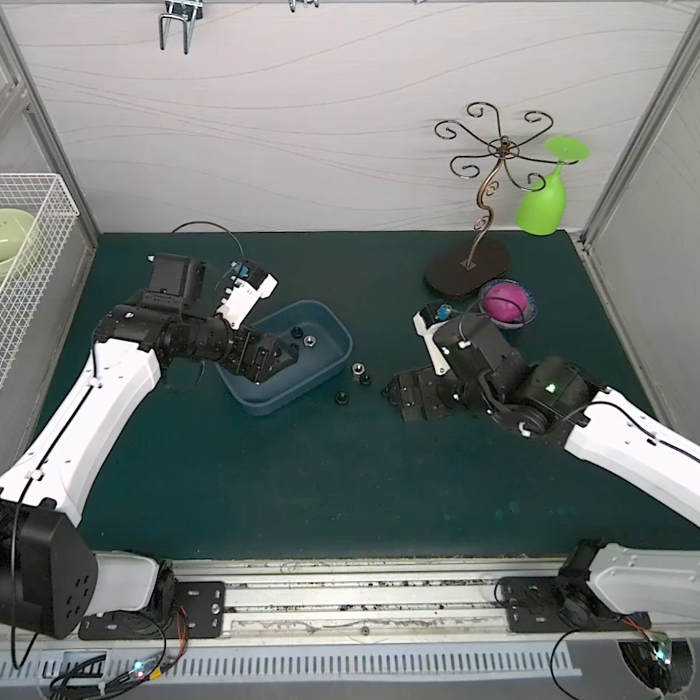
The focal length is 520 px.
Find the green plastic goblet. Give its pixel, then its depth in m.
(540, 213), 0.973 m
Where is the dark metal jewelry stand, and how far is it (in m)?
(459, 274), 1.159 m
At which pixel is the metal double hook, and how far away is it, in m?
(182, 1), 0.797 m
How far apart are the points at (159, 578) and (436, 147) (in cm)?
91.4
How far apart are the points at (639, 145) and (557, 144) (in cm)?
24.8
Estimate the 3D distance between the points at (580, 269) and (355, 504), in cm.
74.5
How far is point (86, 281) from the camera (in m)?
1.163
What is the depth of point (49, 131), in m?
1.021
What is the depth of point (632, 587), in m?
0.584
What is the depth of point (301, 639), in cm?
73.1
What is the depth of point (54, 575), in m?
0.400
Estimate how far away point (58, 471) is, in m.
0.437
